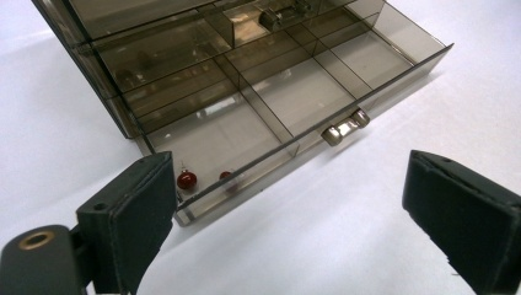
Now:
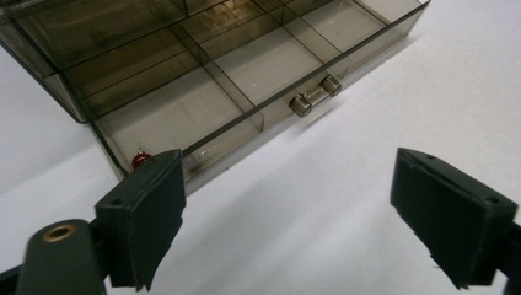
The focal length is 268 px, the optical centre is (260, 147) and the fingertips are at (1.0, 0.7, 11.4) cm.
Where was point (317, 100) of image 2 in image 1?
[347, 131]
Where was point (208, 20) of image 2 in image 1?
[249, 50]
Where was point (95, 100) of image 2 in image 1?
[144, 119]
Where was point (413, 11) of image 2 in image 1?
[437, 53]
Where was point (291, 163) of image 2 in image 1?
[321, 188]
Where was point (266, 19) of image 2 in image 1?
[300, 51]
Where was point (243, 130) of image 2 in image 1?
[278, 156]
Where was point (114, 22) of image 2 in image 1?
[170, 54]
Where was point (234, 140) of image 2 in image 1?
[270, 165]
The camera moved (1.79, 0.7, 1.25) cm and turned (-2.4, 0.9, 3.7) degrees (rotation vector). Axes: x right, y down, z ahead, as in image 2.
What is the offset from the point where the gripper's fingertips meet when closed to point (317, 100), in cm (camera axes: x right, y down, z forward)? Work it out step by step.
In image 1: (347, 131)
Lens distortion: small
Without the rotation = (347, 131) rotated by (2.4, -0.9, -3.7) degrees = (341, 114)
Shift in x = 341 - 317 = 24 px
Pixels from centre = 341 - 260 = 81 px
Depth = (focal length * move right - pixels from centre * move ahead) / shift = (268 * 1.79 - 81 * 1.25) / 24 = (479.72 - 101.25) / 24 = 378.47 / 24 = 15.8 cm
Right of the camera = (x - centre x) * depth / focal length = (317 - 260) * 15.8 / 268 = 3.4 cm
Down from the camera = (y - centre y) * depth / focal length = (100 - 147) * 15.8 / 268 = -2.8 cm
Offset = (right, down, depth) - fingertips = (3.4, -2.8, 15.8) - (1.0, 0.7, 11.4) = (2.4, -3.5, 4.4) cm
Between the fingers? no
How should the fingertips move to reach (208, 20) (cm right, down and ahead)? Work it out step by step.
In image 1: (249, 50)
Lens distortion: small
Without the rotation = (249, 50) rotated by (2.4, -0.9, -3.7) degrees = (238, 38)
Shift in x = 238 - 208 = 30 px
Pixels from centre = 238 - 260 = -22 px
Depth = (focal length * move right - pixels from centre * move ahead) / shift = (268 * 1.79 - (-22) * 1.25) / 30 = (479.72 - (-27.5)) / 30 = 507.22 / 30 = 16.9 cm
Right of the camera = (x - centre x) * depth / focal length = (208 - 260) * 16.9 / 268 = -3.3 cm
Down from the camera = (y - centre y) * depth / focal length = (20 - 147) * 16.9 / 268 = -8.0 cm
Offset = (right, down, depth) - fingertips = (-3.3, -8.0, 16.9) - (1.0, 0.7, 11.4) = (-4.3, -8.7, 5.5) cm
Between the fingers? no
